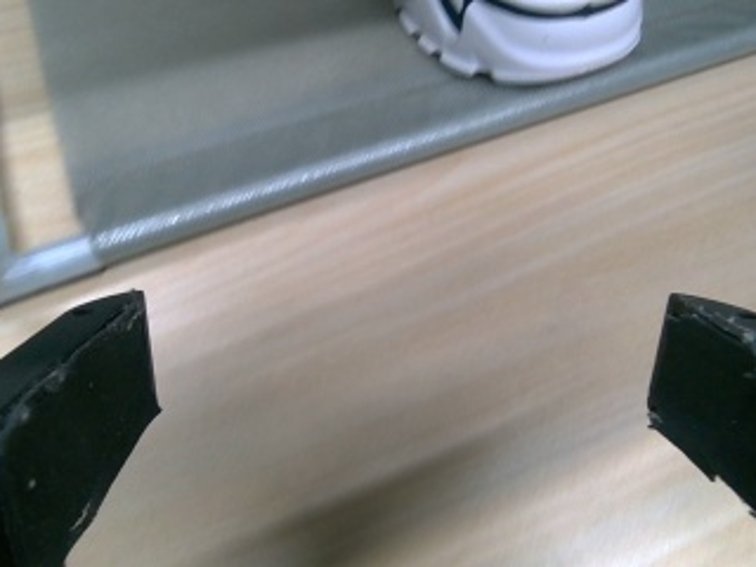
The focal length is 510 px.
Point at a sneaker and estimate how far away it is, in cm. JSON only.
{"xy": [530, 41], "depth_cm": 16.8}
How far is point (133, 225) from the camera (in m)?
0.153
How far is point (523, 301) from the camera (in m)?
0.157
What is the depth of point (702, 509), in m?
0.134
